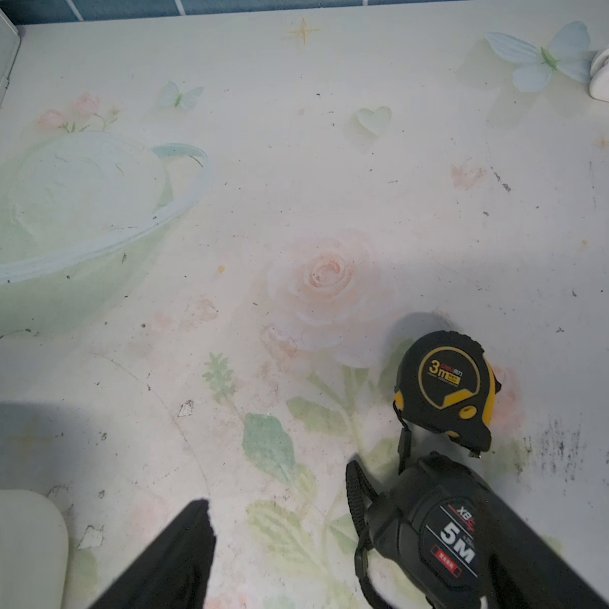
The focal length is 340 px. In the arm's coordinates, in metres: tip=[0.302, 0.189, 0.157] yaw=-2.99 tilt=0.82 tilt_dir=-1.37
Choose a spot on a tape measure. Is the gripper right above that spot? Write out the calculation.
Tape measure: pixel (446, 387)
Where the gripper would land: (347, 477)
Error right in the image ≈ 0.063 m
Error up in the image ≈ 0.051 m
Image right, in the arm's axes = (cos(yaw), sin(yaw)) = (cos(-2.99), sin(-2.99)) = (-0.989, -0.151)
Image up, in the arm's axes = (-sin(yaw), cos(yaw)) = (0.151, -0.989)
Move = error right · image right + error up · image up = 0.063 · (-0.989, -0.151) + 0.051 · (0.151, -0.989) = (-0.055, -0.060) m
New position = tip + move = (0.302, 0.189) + (-0.055, -0.060) = (0.247, 0.129) m
Length of the move = √((-0.055)² + (-0.060)²) = 0.081 m
Lined up (within 0.02 m)? 0.081 ≥ 0.02, so no
